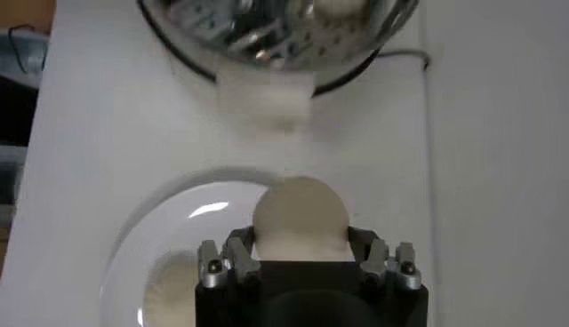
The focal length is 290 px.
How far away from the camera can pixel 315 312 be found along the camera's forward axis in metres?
0.12

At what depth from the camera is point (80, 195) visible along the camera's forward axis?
0.41 m

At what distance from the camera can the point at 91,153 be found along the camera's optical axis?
42.3cm

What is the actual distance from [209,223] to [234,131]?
151mm

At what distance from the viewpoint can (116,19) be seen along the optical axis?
0.47 m

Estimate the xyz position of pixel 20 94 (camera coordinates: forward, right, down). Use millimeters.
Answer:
(753, -698, -183)

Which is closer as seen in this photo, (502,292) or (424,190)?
(502,292)

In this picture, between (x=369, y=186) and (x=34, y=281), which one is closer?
(x=34, y=281)

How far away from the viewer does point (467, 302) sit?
401 millimetres

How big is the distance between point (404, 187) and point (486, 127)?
0.17m

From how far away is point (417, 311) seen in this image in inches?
5.38

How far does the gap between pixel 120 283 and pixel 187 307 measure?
97 millimetres

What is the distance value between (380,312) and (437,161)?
16.47 inches

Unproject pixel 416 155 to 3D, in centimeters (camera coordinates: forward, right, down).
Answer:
(54.2, 24.0, -1.8)

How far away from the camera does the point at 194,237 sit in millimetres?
427

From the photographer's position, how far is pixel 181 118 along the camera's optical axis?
0.46 metres

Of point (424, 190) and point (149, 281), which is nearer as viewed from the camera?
point (149, 281)
